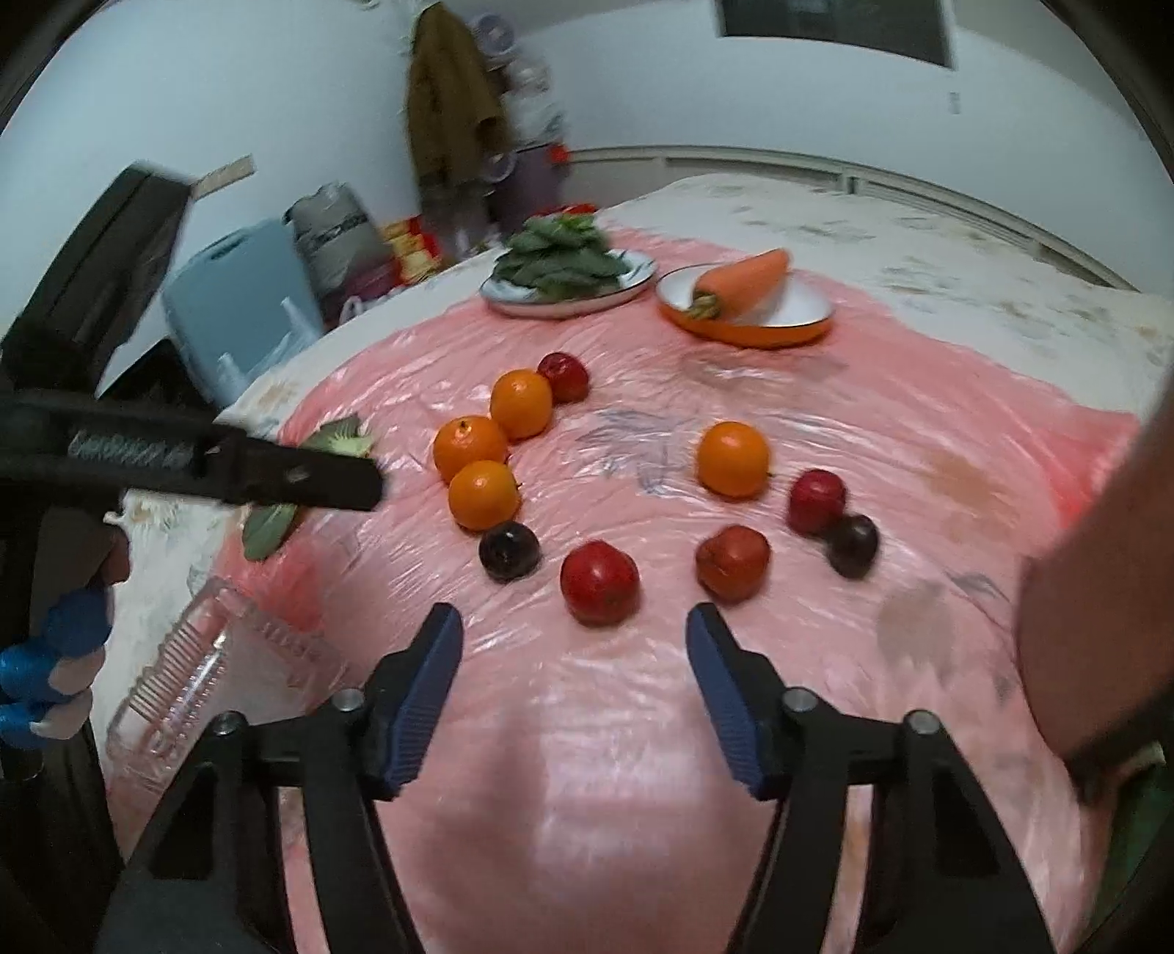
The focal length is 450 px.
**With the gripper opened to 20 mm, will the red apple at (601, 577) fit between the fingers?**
no

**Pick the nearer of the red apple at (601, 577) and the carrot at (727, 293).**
the red apple

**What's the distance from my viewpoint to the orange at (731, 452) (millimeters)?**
approximately 217 mm

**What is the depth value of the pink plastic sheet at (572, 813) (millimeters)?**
approximately 125 mm

